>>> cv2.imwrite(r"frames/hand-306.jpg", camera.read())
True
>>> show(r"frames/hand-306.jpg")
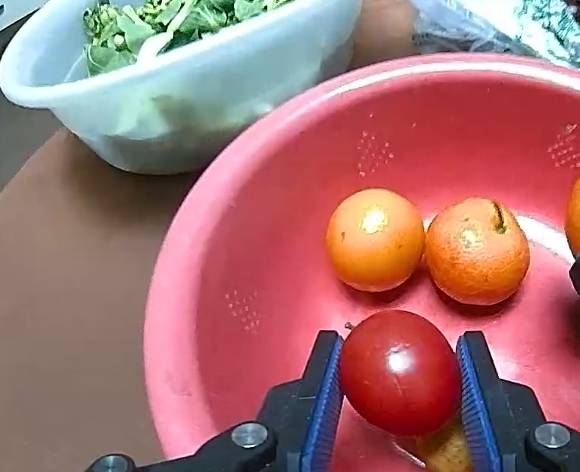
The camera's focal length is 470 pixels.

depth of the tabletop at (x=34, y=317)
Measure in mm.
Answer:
225 millimetres
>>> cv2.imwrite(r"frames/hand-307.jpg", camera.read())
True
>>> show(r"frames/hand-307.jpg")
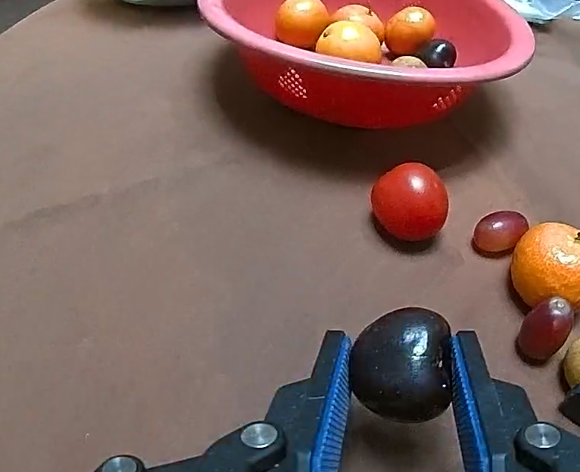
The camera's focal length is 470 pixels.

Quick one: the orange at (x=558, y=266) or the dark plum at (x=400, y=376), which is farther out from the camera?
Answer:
the orange
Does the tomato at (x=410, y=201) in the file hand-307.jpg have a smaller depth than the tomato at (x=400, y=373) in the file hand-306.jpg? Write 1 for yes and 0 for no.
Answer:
0
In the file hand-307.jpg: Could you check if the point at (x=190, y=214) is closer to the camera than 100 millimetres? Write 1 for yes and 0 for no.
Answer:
0
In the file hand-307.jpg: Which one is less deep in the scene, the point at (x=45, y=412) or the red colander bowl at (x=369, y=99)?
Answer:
the point at (x=45, y=412)
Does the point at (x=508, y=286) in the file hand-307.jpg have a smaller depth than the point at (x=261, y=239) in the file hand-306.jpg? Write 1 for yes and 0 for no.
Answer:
0
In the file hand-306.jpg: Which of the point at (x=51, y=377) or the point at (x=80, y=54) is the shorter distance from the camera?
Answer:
the point at (x=51, y=377)
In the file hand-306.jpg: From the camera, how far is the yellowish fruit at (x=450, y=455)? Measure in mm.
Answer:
122 millimetres
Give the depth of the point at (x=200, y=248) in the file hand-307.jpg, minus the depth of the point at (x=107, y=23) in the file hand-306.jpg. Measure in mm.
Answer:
-94 millimetres
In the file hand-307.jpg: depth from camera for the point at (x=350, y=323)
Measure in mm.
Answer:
182 millimetres
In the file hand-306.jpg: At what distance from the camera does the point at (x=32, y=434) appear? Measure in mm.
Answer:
184 millimetres
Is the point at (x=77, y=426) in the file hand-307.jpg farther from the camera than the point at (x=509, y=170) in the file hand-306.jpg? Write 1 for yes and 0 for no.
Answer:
0
